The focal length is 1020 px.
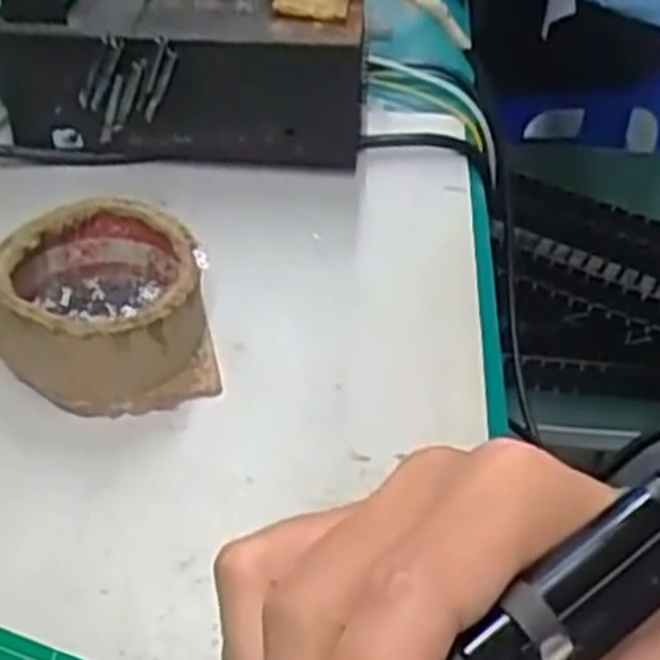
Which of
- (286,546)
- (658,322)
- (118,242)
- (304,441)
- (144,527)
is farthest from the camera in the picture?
(658,322)

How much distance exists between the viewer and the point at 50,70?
493 millimetres

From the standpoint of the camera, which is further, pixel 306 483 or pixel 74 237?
pixel 74 237

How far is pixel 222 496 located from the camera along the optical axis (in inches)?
14.84

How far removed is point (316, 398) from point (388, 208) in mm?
131

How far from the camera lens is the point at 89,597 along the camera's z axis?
0.343 m

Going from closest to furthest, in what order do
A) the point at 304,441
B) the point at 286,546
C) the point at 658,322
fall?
the point at 286,546 → the point at 304,441 → the point at 658,322

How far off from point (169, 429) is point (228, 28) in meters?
0.199

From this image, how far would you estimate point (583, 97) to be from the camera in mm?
1306

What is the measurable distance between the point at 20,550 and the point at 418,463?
0.592 ft

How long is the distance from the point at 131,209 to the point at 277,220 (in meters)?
0.090

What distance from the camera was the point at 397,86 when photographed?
58.9cm

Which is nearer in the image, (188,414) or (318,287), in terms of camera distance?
(188,414)

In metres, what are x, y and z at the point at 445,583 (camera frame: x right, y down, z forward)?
(0.022, 0.048, 0.192)

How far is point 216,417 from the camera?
0.408m

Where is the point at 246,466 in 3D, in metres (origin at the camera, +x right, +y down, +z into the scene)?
(-0.032, 0.053, 0.389)

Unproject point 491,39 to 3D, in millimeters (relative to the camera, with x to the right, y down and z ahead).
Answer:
(184, -332, 1190)

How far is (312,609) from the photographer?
0.209 meters

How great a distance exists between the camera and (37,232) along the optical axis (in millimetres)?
424

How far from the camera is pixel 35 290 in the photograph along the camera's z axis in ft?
1.441

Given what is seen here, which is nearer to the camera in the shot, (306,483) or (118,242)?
(306,483)

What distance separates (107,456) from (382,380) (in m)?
0.117

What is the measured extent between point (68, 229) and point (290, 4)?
159 millimetres
